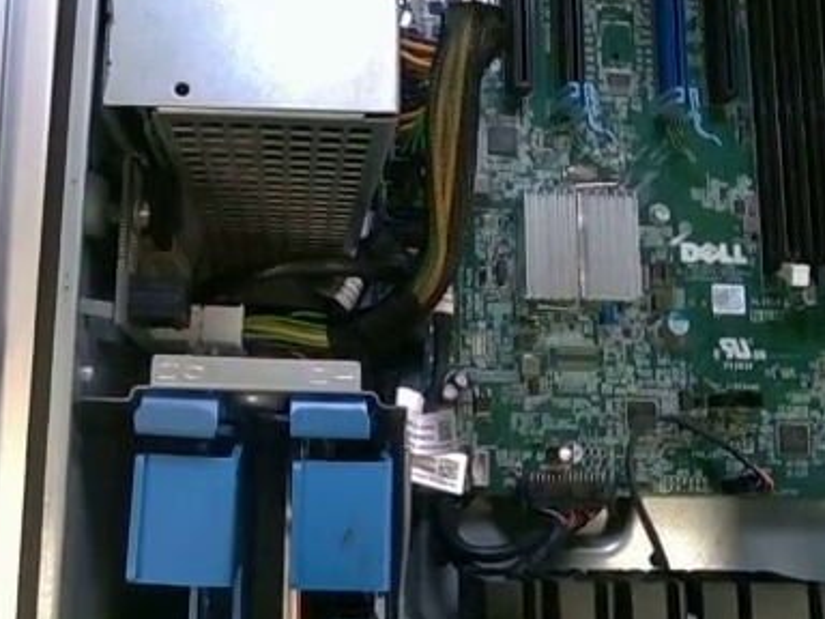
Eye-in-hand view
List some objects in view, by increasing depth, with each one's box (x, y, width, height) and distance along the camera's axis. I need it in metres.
silver heatsink: [153, 112, 242, 157]; 0.226 m
silver heatsink: [524, 189, 121, 114]; 0.317 m

